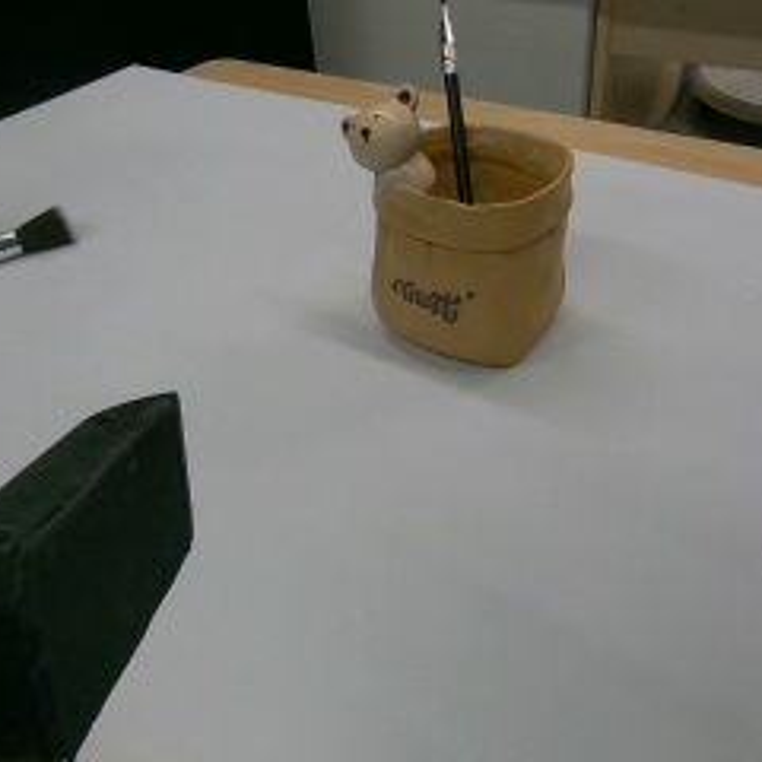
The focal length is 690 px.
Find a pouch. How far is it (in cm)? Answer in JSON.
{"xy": [474, 252], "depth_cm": 25.5}
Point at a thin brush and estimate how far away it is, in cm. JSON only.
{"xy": [455, 109], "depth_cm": 28.7}
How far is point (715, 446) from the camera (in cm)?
25.1
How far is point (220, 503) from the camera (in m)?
0.250
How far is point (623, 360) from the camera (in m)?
0.290
